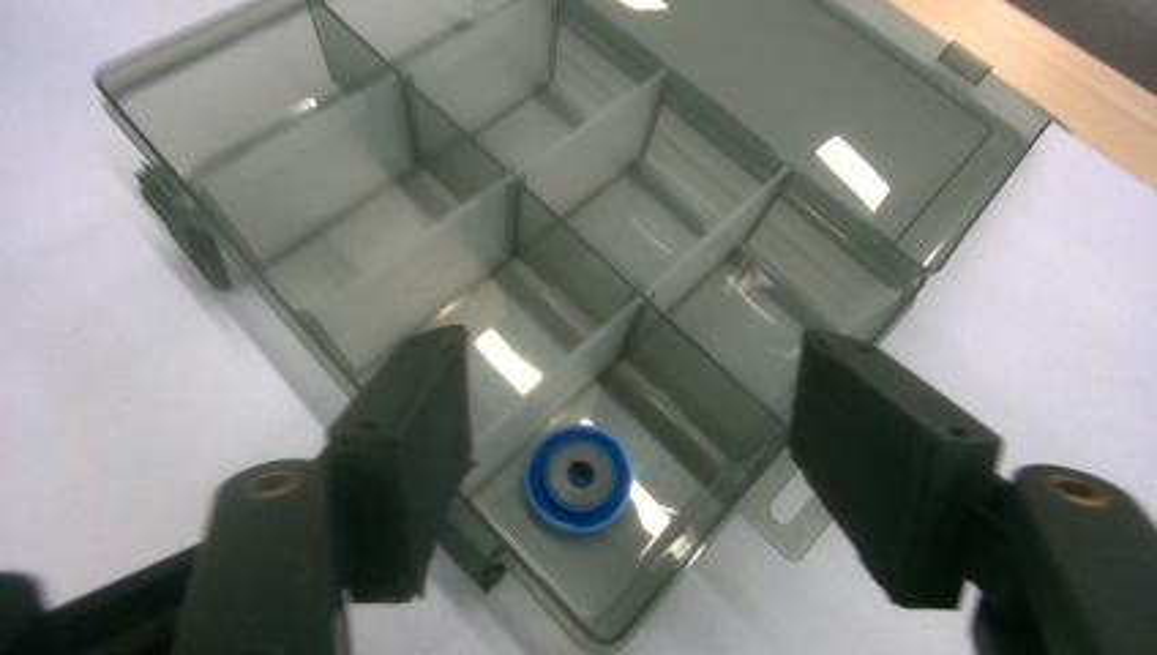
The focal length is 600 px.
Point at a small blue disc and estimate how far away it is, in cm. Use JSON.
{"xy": [577, 481], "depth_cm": 16.2}
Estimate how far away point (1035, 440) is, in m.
0.189
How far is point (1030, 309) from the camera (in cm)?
21.0
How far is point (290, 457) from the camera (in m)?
0.161
